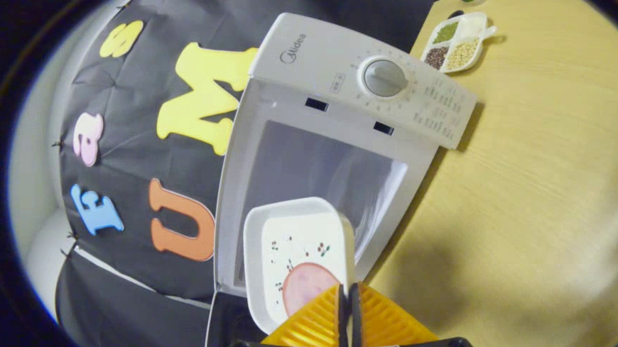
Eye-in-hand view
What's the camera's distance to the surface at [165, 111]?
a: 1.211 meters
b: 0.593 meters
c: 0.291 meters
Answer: b
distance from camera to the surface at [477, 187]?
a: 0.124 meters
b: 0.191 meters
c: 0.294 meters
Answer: b
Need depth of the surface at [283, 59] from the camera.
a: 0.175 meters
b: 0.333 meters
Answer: a
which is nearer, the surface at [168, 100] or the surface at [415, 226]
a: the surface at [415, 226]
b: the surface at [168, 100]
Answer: a
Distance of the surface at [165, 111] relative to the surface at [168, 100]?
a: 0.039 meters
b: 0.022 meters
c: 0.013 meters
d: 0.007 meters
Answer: a
